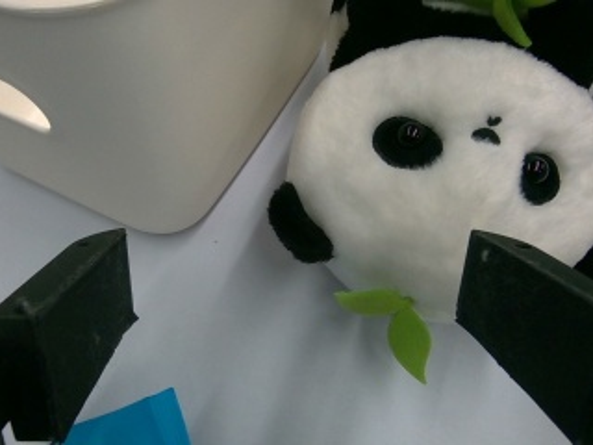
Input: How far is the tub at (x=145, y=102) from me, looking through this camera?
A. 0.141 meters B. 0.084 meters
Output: A.
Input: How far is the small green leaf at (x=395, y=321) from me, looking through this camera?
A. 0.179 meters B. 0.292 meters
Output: A.
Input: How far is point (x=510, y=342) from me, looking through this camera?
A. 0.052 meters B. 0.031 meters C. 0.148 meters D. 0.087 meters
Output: D.
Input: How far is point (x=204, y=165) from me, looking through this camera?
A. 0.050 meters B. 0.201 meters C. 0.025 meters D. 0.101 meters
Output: B.
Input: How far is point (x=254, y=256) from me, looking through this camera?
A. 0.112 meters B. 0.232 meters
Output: B.
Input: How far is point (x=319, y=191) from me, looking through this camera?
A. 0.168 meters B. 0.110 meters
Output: A.
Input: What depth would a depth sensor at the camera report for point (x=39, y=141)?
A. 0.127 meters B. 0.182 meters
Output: B.
